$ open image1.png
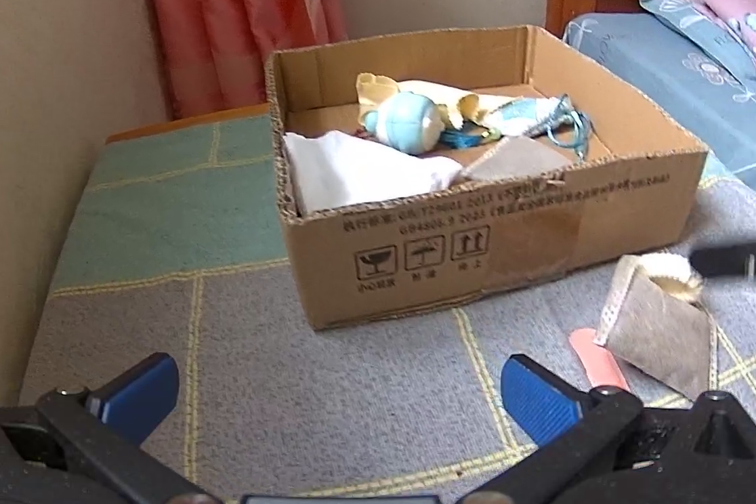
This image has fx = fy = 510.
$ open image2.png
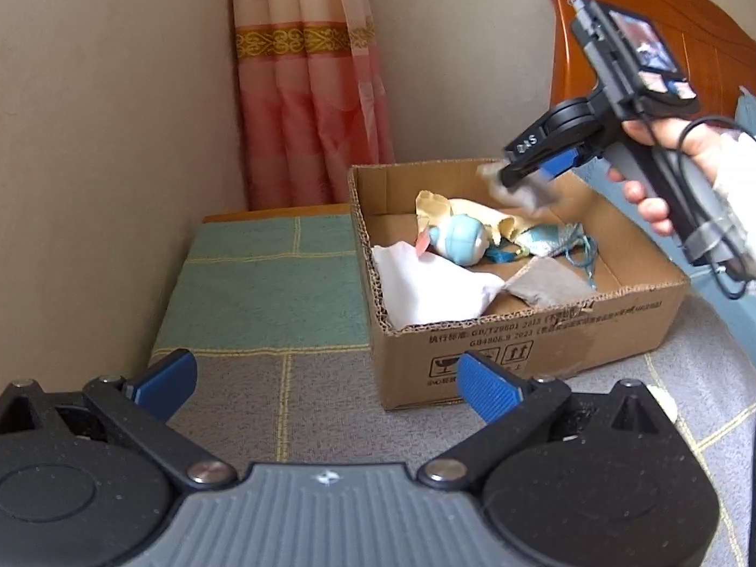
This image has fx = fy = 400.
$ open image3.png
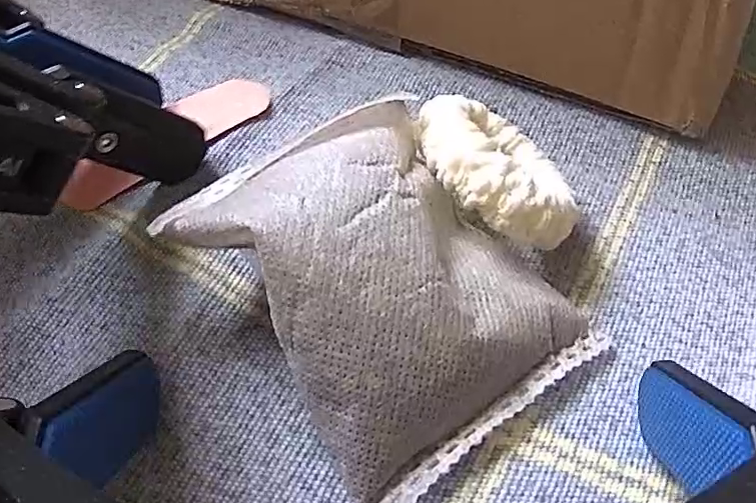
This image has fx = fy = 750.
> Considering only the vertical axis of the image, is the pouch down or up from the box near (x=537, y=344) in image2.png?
up
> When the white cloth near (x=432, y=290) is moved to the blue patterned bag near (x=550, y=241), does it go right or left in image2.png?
right
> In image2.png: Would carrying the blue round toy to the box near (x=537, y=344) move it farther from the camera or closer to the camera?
closer
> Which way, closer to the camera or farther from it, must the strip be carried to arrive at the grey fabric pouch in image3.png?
closer
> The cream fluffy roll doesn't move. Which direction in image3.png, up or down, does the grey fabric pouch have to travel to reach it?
up
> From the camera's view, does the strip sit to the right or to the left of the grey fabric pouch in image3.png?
left
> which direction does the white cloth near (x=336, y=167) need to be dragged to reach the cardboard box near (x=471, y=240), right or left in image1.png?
right
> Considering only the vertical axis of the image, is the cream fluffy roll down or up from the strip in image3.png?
down
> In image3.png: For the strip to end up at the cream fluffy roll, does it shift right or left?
right
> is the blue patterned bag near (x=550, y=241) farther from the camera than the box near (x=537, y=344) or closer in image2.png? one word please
farther
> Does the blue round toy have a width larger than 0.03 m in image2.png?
yes
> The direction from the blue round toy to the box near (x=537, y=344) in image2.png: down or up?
down
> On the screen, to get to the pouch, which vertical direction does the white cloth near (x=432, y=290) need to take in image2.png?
up
